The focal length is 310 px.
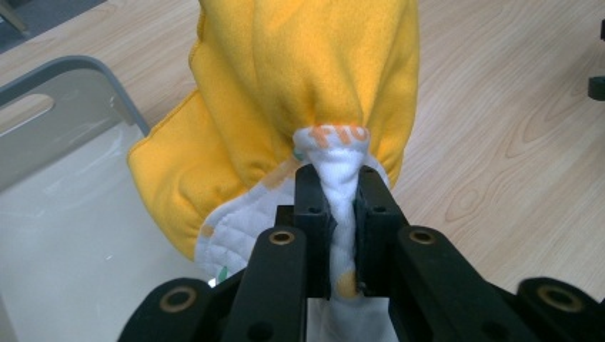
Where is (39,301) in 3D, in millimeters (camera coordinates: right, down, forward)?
(-225, 111, 263)

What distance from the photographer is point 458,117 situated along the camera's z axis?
32.9cm

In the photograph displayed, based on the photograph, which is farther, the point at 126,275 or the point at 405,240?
the point at 126,275

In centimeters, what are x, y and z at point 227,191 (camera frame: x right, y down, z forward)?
(-3.6, 1.0, 14.8)

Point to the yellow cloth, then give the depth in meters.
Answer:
(300, 86), 0.082 meters

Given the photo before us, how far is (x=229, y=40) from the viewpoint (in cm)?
9.5

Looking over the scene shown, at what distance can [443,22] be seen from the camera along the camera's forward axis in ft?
1.240

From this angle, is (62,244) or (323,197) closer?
(323,197)

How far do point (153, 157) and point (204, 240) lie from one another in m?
0.064

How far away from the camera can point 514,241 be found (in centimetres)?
28.2

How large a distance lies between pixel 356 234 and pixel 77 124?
0.319m

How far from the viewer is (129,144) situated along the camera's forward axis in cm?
31.6

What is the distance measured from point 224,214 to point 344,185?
2.76 inches

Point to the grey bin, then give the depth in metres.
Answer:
(57, 91), 0.263 metres

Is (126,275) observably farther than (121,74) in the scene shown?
No

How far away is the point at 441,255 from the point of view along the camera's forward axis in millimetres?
64

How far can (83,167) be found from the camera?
0.307 m

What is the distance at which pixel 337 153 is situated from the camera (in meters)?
0.084

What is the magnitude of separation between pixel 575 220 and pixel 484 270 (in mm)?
105
